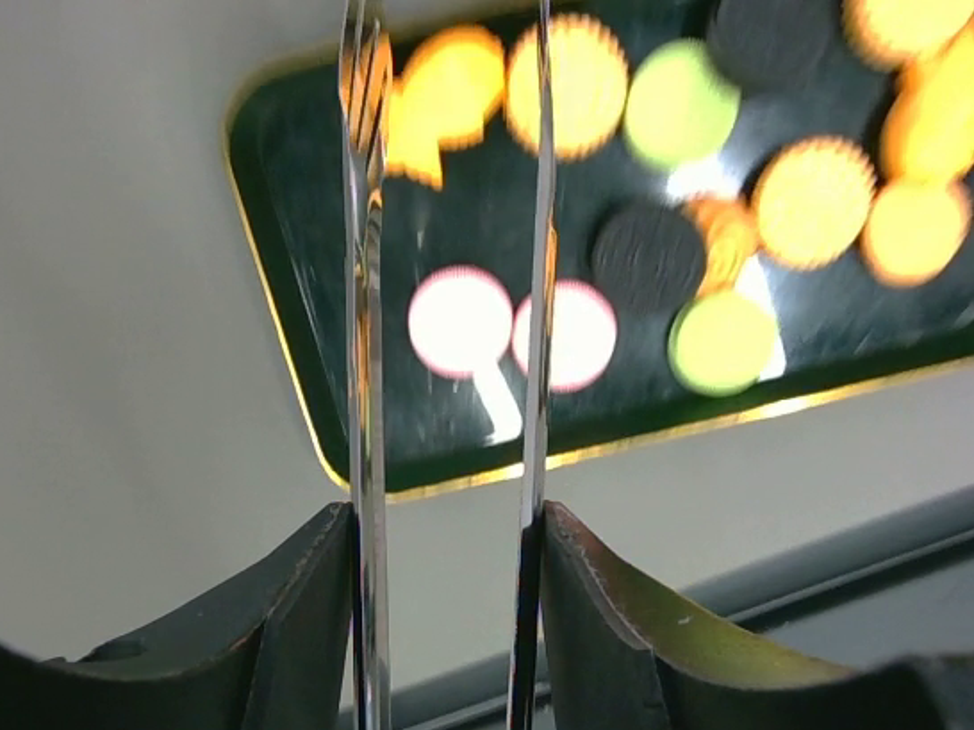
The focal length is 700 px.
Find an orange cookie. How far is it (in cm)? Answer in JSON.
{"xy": [917, 227], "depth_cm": 28.2}
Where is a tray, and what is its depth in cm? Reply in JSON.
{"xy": [853, 334], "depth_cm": 30.6}
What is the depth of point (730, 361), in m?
0.30
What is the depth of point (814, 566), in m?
0.35
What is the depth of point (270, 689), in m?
0.08
